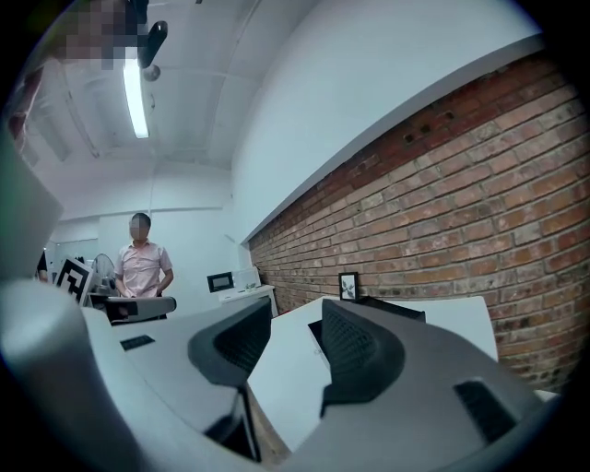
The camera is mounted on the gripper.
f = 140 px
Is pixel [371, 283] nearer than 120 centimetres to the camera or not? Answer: Yes
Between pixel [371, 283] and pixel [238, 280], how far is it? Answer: 138.2 centimetres
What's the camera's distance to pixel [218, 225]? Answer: 215.9 centimetres
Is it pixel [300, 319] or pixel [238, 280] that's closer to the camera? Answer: Pixel [300, 319]
